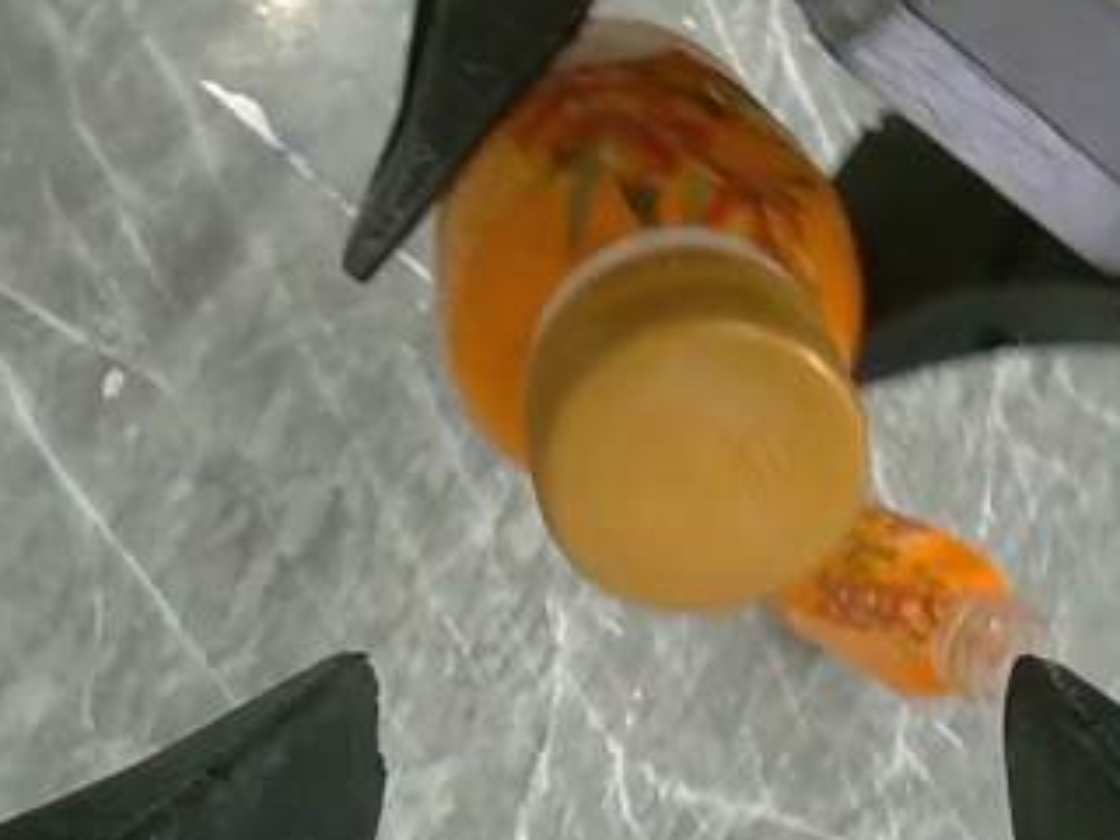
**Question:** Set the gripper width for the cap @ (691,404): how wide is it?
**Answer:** 1.5 in

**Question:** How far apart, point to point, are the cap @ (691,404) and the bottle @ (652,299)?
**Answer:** 0.5 in

